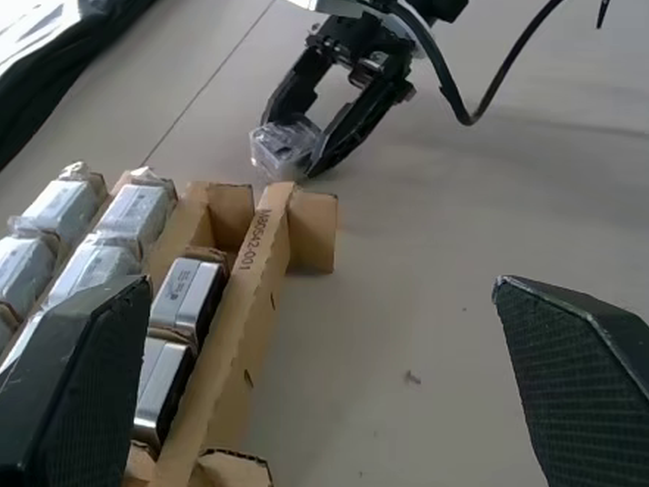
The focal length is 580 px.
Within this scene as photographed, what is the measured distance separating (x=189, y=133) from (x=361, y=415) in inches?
10.01

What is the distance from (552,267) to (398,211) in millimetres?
88

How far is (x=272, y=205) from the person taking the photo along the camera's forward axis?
29.4cm

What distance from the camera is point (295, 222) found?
0.971 ft

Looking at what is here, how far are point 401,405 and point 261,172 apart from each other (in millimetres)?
185

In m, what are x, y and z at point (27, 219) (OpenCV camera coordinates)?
(-0.149, -0.012, 0.278)

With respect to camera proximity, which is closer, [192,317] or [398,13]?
[192,317]

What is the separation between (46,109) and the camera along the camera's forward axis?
0.441 m

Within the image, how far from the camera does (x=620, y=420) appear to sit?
0.233 feet

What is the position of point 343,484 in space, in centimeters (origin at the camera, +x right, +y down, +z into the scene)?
(0.7, 9.5, 22.7)

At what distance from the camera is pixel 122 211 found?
27.9 cm

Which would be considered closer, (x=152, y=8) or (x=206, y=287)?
(x=206, y=287)

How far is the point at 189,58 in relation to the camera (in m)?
0.501

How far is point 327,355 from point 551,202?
0.164 metres

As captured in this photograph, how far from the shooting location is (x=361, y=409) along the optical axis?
0.253 m

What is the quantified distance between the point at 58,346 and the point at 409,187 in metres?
0.307

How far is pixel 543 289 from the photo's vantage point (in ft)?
0.312

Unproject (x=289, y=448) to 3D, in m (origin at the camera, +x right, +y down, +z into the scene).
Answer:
(-0.015, 0.085, 0.240)

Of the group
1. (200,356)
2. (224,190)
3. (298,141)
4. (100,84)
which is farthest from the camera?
(100,84)

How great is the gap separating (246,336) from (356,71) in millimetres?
185

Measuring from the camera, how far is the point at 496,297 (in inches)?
4.31

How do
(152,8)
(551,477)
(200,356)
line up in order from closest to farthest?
1. (551,477)
2. (200,356)
3. (152,8)

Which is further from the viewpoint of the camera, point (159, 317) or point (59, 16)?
point (59, 16)
